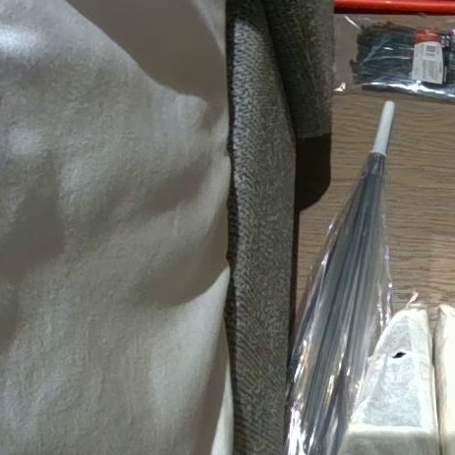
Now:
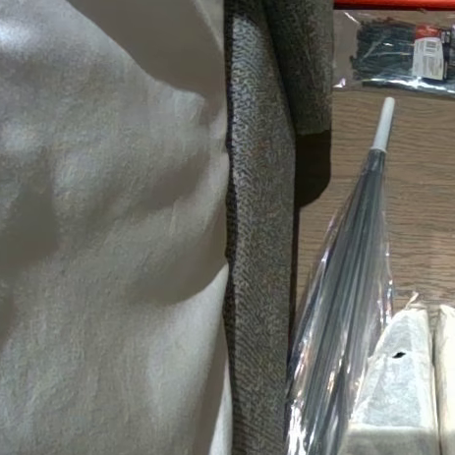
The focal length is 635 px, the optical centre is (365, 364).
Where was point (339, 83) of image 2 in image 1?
[339, 86]
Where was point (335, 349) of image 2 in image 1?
[335, 351]
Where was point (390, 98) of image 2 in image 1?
[390, 102]
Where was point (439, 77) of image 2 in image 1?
[439, 81]
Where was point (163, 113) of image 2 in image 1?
[166, 117]
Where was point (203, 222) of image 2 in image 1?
[205, 225]
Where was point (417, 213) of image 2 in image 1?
[416, 216]
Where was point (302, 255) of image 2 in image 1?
[302, 257]
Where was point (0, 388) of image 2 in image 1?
[6, 389]
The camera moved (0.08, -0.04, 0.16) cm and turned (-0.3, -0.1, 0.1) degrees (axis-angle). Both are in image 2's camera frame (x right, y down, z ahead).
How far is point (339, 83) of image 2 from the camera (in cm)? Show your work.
In image 1: (339, 86)
Lens distortion: small
Corrected for the turn = (339, 86) rotated by (0.3, 0.1, -0.1) degrees = (340, 82)
Shift in x = 340 - 339 = 1 px, too small to triangulate
Depth ~ 72.2 cm
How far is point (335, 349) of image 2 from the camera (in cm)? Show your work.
In image 1: (335, 351)
Lens distortion: small
Corrected for the turn = (335, 351) rotated by (0.3, 0.1, -0.1) degrees = (336, 348)
Shift in x = 336 - 335 = 1 px, too small to triangulate
Depth ~ 63.5 cm
